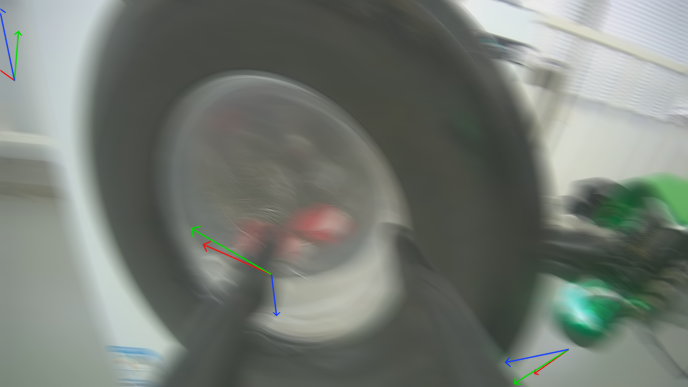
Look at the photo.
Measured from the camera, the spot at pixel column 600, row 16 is 105 centimetres away.
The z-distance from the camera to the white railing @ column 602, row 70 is 109 centimetres.
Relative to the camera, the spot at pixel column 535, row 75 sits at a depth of 115 centimetres.
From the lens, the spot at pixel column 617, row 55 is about 105 centimetres away.
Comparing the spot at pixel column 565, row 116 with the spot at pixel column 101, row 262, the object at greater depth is the spot at pixel column 565, row 116.
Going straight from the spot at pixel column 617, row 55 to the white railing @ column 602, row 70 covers 8 centimetres.
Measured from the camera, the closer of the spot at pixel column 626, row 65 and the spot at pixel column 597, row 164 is the spot at pixel column 626, row 65.
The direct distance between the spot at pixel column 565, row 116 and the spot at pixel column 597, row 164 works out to 34 centimetres.
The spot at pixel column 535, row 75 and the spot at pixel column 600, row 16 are 36 centimetres apart.
